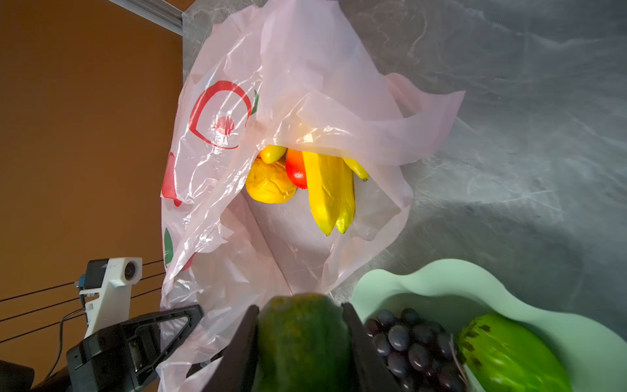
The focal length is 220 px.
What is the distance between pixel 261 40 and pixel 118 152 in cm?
55.1

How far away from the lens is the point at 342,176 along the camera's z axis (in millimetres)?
256

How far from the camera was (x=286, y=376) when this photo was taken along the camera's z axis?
0.067m

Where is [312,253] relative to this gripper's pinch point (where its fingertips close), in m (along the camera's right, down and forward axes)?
(0.008, 0.037, 0.239)

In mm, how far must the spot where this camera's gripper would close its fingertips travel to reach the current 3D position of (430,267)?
131

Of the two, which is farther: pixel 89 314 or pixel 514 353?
pixel 89 314

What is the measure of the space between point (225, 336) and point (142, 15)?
732mm

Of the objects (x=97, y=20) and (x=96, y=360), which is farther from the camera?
(x=97, y=20)

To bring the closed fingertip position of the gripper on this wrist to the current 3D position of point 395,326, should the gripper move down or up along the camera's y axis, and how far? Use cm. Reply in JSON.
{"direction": "down", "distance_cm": 6.2}

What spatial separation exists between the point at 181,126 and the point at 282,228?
0.699 ft

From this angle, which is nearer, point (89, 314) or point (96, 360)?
point (96, 360)

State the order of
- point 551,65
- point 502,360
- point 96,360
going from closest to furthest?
point 502,360
point 551,65
point 96,360

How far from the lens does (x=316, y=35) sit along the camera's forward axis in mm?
141

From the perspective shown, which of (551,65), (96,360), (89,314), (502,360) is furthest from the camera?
(89,314)

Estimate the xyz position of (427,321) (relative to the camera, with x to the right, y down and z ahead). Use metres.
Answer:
(0.118, 0.118, 0.214)

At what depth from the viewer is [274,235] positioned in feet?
1.259

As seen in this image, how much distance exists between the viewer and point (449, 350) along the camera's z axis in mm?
175

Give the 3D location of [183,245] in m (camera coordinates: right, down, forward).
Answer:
(-0.122, 0.049, 0.217)

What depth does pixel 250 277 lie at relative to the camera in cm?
29.8

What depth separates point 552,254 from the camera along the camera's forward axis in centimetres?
18.0

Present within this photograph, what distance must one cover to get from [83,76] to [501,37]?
0.739m

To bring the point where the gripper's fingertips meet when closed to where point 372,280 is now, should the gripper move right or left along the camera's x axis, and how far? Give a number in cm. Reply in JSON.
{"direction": "right", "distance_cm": 6.4}

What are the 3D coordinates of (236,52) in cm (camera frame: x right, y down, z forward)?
(-6.2, -11.4, 19.3)

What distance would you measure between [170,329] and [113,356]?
0.163 feet

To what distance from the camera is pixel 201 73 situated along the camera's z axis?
20.7 cm

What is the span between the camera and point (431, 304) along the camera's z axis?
0.732 ft

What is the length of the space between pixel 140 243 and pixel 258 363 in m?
0.658
